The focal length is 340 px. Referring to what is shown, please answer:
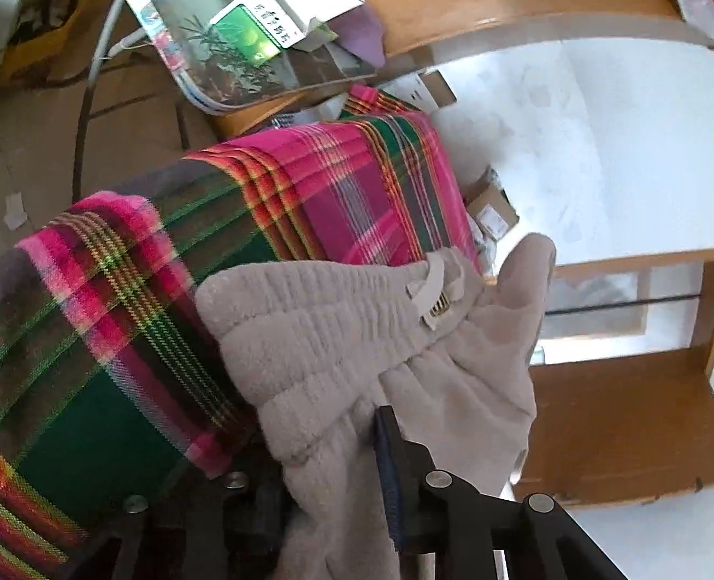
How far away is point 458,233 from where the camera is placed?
17.05 inches

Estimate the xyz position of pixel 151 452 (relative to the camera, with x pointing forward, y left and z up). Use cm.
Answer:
(7.2, 5.6, -4.3)

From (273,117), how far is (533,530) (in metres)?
1.05

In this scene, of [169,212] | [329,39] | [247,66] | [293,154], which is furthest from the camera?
[329,39]

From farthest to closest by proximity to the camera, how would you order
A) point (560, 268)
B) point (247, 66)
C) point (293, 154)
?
point (560, 268), point (247, 66), point (293, 154)

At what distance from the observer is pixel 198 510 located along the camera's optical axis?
5.9 centimetres

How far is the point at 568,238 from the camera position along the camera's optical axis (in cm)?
125.6

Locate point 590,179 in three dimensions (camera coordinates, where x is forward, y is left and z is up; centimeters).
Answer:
(108.3, -94.6, 47.7)

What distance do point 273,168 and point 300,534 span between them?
13.5 centimetres

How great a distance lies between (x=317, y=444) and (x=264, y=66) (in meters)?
0.41

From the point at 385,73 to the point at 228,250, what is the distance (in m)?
1.12

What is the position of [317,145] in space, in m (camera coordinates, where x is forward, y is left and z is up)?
(0.169, 0.020, 0.078)

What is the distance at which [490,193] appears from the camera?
119.4 cm

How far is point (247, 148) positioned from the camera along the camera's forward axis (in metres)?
0.13

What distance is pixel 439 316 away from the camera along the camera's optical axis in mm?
189

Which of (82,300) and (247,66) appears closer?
(82,300)

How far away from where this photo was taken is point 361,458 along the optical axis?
0.10m

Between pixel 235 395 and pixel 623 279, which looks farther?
pixel 623 279

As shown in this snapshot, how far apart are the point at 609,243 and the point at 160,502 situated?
1.64 metres

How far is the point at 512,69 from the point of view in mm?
985

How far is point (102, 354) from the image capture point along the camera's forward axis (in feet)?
0.22

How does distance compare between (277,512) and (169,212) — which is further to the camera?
(169,212)

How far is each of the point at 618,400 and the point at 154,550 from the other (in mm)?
2066
